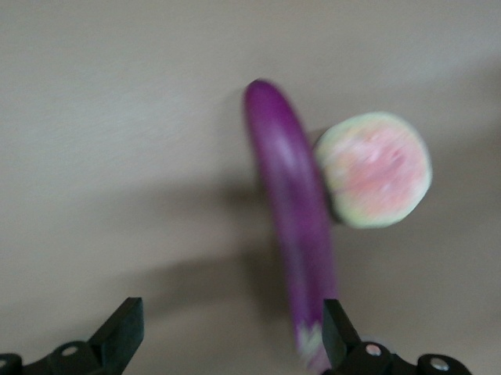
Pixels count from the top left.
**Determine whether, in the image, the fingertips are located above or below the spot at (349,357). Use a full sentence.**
In the image, the fingertips are above the spot at (349,357).

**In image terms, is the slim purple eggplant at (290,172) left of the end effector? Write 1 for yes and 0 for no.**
0

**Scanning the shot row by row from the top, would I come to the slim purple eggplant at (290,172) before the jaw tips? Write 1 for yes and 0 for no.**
1.

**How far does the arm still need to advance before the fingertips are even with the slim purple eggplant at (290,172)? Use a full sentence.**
The gripper's remaining advance to be level with the slim purple eggplant at (290,172) is 19 mm.

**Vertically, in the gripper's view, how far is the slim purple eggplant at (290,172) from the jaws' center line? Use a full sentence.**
The end-effector-frame vertical offset from the gripper line to the slim purple eggplant at (290,172) comes out to 72 mm up.

